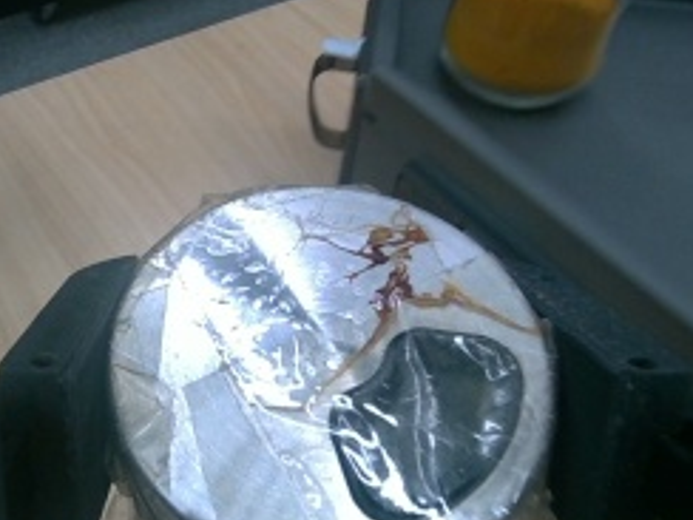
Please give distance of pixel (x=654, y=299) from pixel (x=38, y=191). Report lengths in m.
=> Around 0.334m
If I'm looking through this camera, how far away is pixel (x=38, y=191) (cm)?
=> Around 36.5cm
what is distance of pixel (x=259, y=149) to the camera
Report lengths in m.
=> Around 0.414m
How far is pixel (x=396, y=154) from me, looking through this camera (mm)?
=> Around 241mm
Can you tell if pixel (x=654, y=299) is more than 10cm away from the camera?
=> Yes
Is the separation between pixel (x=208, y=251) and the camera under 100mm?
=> Yes
